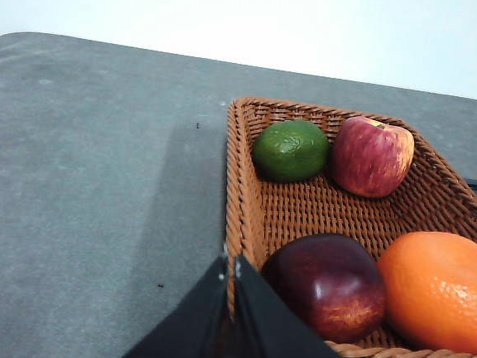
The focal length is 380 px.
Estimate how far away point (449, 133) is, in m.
0.579
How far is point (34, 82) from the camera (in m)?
0.502
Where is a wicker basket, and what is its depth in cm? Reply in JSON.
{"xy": [268, 213], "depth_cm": 32.1}
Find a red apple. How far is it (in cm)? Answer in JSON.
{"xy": [371, 156], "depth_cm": 32.7}
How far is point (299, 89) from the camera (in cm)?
64.7
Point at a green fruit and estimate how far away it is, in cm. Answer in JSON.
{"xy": [291, 149], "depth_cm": 33.3}
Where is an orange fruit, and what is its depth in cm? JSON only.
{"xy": [434, 272], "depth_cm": 21.0}
